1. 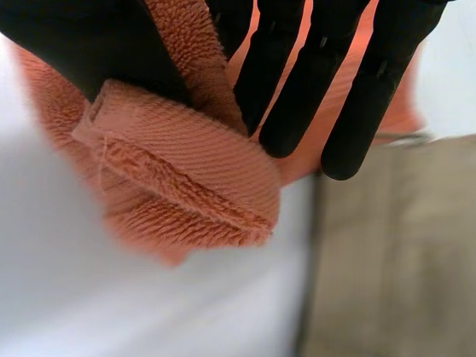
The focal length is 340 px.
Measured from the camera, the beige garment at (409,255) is 16.5 centimeters away.
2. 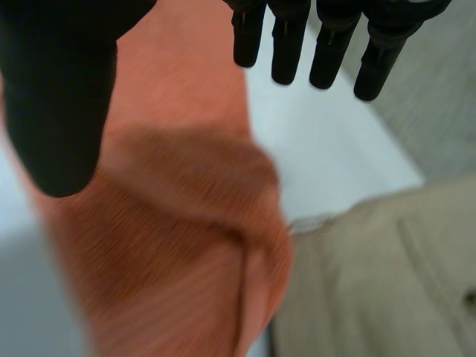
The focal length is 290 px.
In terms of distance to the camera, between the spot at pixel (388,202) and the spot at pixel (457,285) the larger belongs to the spot at pixel (388,202).
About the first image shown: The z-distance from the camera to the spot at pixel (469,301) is 14.7 centimeters.
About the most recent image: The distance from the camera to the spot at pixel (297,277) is 19.6 centimeters.
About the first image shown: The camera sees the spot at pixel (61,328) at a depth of 16.6 centimeters.
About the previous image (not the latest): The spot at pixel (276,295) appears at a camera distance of 19.9 centimeters.
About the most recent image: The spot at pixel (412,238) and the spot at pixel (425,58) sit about 47.5 centimeters from each other.
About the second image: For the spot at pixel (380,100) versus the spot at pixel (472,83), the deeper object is the spot at pixel (380,100).
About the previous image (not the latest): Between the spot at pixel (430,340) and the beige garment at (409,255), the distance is 3.7 centimeters.
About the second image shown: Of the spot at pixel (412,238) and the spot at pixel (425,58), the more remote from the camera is the spot at pixel (425,58).
